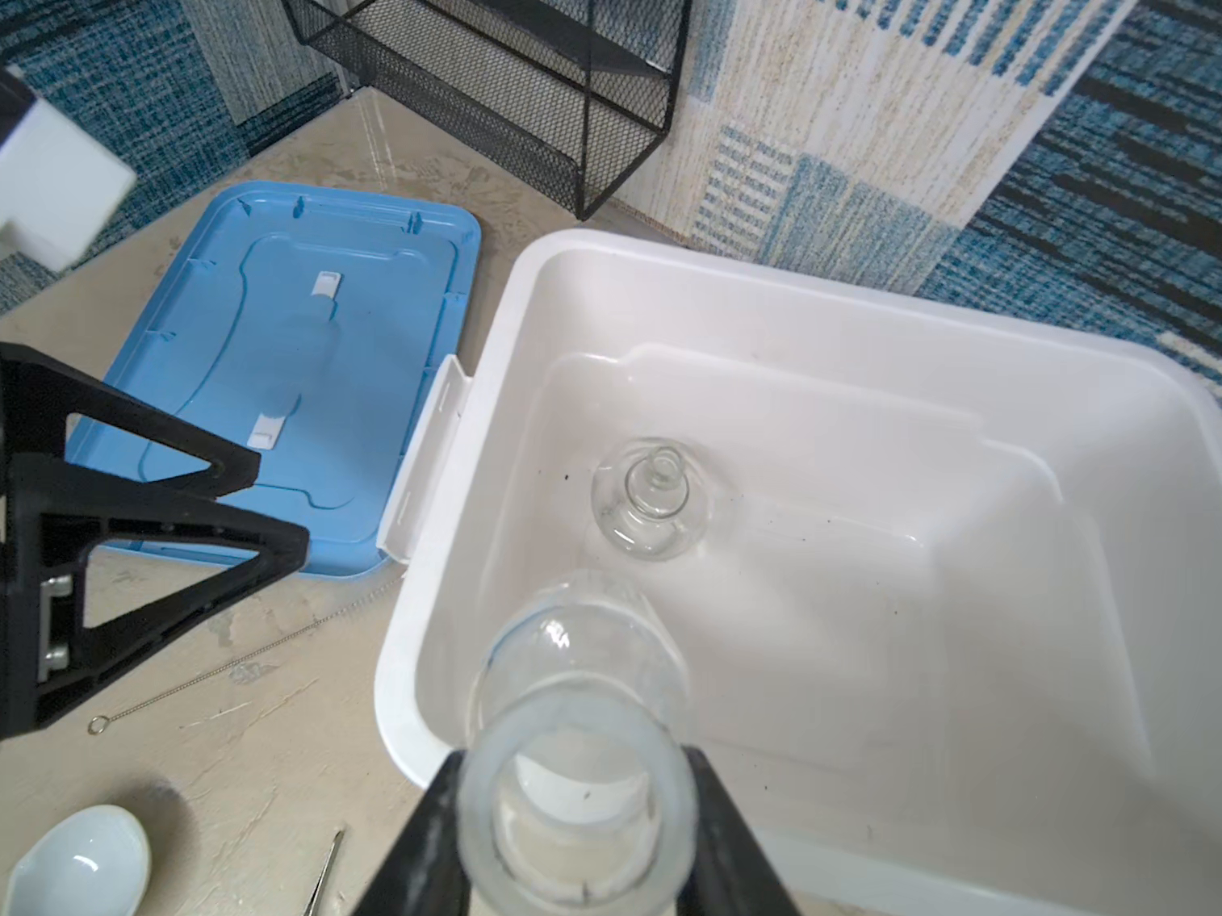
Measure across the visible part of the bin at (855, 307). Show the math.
Real size ≈ 24.3 cm
Edge pixels: (844, 902), (996, 316)
Apparent size = √((996 − 844)² + (902 − 316)²) = 605 px
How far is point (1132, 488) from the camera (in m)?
0.25
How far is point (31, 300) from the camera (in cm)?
45.0
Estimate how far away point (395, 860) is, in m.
0.07
